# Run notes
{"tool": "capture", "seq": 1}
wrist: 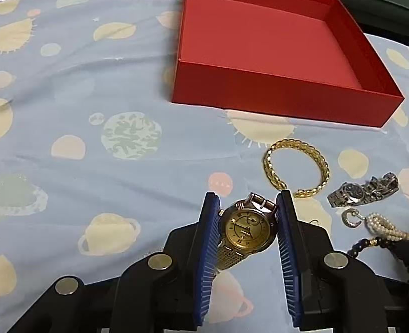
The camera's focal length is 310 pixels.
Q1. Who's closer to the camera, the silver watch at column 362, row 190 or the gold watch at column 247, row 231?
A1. gold watch

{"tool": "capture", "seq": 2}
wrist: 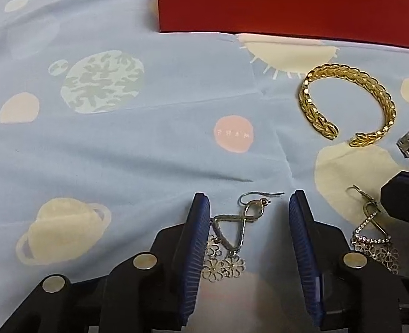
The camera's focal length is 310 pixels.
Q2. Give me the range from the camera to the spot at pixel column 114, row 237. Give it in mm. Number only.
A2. 124

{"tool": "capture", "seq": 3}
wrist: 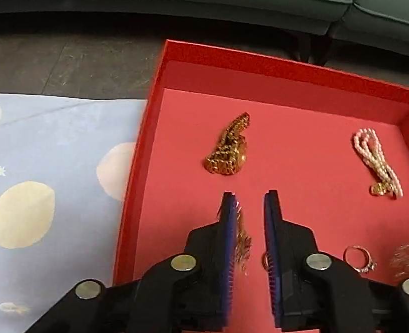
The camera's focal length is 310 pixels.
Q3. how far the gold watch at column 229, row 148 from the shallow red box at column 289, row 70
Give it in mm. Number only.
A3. 80

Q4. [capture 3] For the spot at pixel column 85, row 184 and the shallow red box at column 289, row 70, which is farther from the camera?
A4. shallow red box at column 289, row 70

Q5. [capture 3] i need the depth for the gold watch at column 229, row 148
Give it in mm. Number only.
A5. 216

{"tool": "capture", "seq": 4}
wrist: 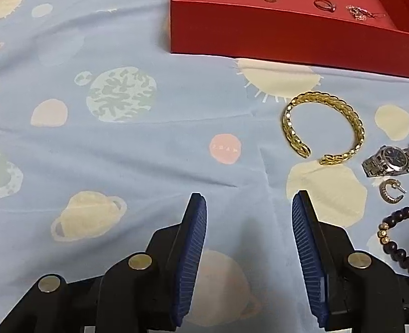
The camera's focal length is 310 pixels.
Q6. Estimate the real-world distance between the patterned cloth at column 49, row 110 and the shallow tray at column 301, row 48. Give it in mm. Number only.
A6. 193

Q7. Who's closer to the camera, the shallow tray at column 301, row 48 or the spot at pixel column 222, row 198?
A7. spot at pixel column 222, row 198

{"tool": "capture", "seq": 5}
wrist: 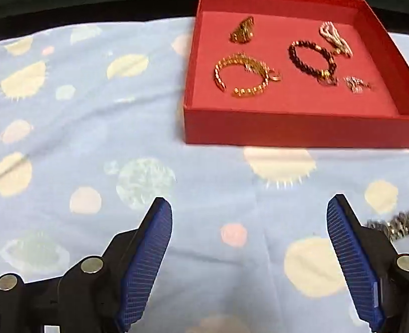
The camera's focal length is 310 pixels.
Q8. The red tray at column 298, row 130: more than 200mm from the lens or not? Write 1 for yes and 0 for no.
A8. 1

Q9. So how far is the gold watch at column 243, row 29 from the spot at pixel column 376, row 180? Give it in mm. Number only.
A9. 242

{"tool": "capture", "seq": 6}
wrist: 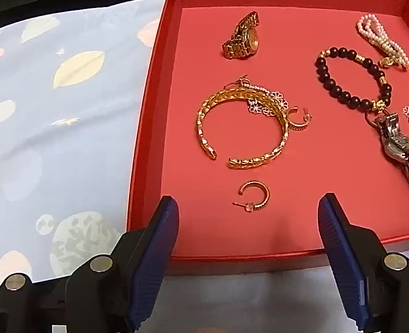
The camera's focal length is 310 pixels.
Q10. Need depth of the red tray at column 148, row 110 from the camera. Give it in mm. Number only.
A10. 166

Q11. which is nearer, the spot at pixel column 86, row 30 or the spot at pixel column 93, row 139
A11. spot at pixel column 93, row 139

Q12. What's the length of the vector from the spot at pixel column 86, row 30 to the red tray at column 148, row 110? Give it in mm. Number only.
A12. 168

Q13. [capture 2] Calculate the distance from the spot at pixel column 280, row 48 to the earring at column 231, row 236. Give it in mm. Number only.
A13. 121

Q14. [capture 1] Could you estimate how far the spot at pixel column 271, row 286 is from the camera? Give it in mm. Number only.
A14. 202

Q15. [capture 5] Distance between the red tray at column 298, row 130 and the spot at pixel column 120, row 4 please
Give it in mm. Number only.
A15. 912

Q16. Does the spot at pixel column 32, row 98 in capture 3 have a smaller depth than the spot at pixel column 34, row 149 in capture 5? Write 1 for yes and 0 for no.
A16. 1

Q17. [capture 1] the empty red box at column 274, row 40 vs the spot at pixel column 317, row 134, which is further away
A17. empty red box at column 274, row 40

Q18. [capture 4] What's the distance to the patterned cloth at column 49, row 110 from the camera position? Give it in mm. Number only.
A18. 200

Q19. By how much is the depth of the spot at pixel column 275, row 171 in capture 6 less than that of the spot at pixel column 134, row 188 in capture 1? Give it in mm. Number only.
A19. 43

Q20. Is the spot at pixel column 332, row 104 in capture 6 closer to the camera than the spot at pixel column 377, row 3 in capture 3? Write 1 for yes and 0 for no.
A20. 1

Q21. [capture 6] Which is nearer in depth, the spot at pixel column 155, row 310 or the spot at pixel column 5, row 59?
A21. spot at pixel column 155, row 310

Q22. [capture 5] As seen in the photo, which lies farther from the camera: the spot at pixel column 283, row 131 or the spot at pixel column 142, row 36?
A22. spot at pixel column 142, row 36

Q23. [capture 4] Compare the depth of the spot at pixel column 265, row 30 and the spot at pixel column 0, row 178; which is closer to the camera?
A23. spot at pixel column 0, row 178

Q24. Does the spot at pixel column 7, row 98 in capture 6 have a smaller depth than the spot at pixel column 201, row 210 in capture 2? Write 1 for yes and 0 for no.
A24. 0

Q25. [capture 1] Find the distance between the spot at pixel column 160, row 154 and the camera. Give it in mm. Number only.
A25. 248

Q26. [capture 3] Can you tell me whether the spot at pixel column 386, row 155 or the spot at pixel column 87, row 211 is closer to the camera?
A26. spot at pixel column 87, row 211

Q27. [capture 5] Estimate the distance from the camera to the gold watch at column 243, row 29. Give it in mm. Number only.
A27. 362

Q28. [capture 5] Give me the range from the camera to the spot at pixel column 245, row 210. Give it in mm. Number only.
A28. 246

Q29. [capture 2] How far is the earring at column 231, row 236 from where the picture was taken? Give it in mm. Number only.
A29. 127

